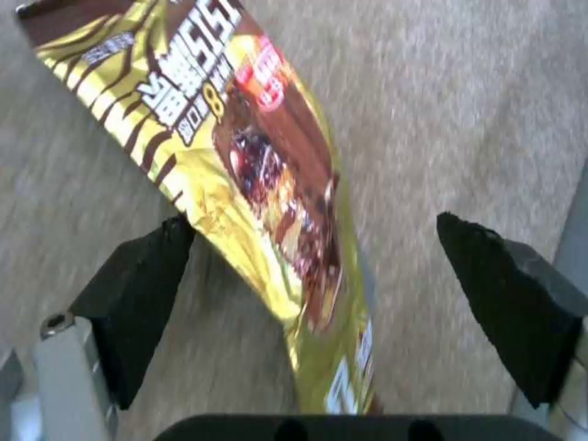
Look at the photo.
(1) Give the 3D distance separating the spot at 163,37 and the spot at 347,326. A rough figure will do. Reply in plain English.
Solution: Taking depth into account, the spot at 163,37 and the spot at 347,326 are 125 mm apart.
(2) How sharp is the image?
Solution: It is somewhat soft and blurry, without crisp fine detail.
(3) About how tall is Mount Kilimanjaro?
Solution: About 5,895 metres
(4) How far does the camera sit from the wrapper located at 269,171? A rough figure will do. Reply in plain English.
Solution: Seen from the camera, the wrapper located at 269,171 lies at a depth of 122 mm.
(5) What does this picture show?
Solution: A shiny gold and brown snack wrapper with Korean writing lies on a grey-brown surface between two black gripper fingers.
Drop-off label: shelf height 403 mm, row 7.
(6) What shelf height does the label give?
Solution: 403 mm
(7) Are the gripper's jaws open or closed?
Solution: Open
